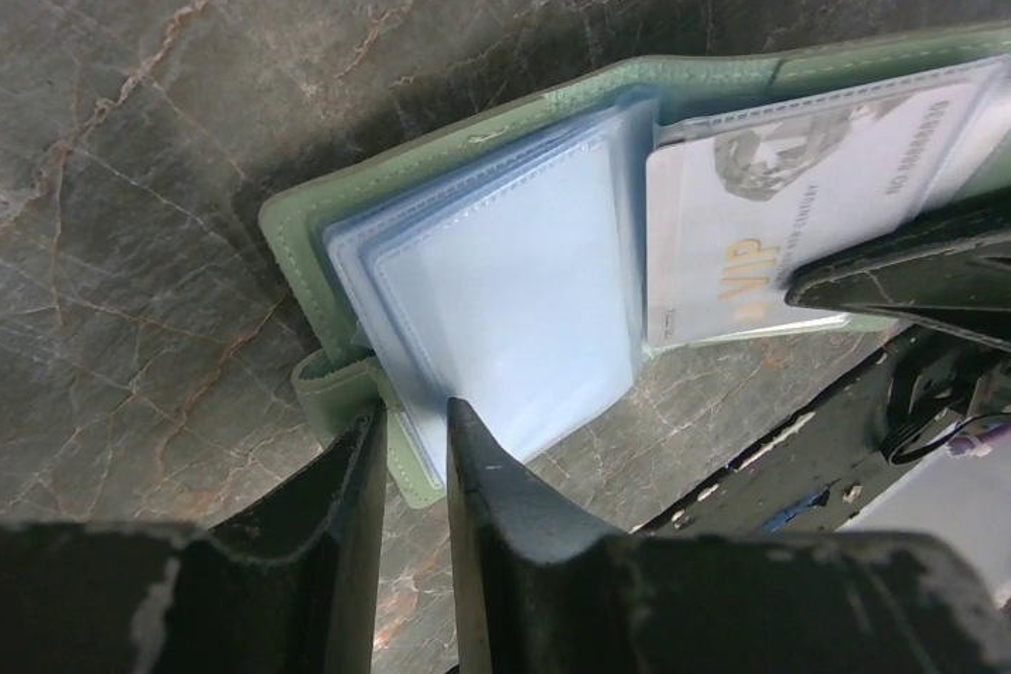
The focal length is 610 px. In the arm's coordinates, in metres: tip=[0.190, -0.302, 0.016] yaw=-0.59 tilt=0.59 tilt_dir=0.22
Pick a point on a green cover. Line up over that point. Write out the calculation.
Green cover: pixel (338, 377)
Where the gripper would land: (413, 413)
Gap right in the image ≈ -0.018 m
Gap up in the image ≈ 0.014 m
Image right, in the arm's axes = (cos(yaw), sin(yaw)) = (cos(-0.59), sin(-0.59)) = (0.831, -0.556)
Image up, in the arm's axes = (-sin(yaw), cos(yaw)) = (0.556, 0.831)
Move = gap right × image right + gap up × image up = -0.018 × (0.831, -0.556) + 0.014 × (0.556, 0.831) = (-0.007, 0.022) m
New position = tip + move = (0.190, -0.302) + (-0.007, 0.022) = (0.183, -0.280) m
Distance to move = √((-0.007)² + 0.022²) = 0.023 m
Lined up before moving (within 0.02 m)? 0.023 ≥ 0.02, so no
